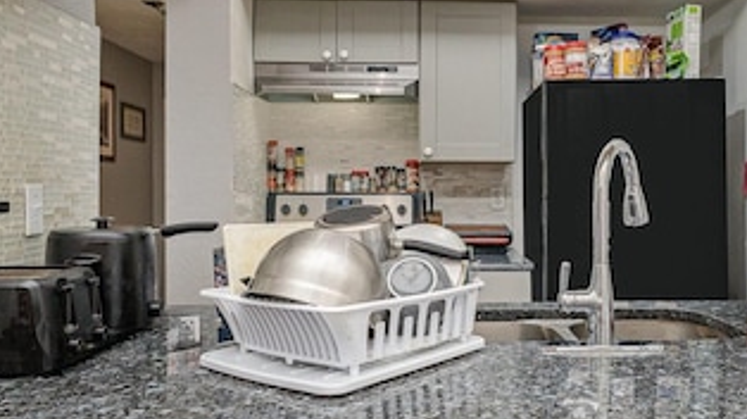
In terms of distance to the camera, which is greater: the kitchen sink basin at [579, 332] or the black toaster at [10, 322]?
The kitchen sink basin, by depth.

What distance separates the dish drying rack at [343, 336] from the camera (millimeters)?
I'd say 1132 mm.

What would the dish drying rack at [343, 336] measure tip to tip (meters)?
That's around 0.418 m.

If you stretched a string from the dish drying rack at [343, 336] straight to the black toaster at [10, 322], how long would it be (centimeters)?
Roughly 51.3 cm.

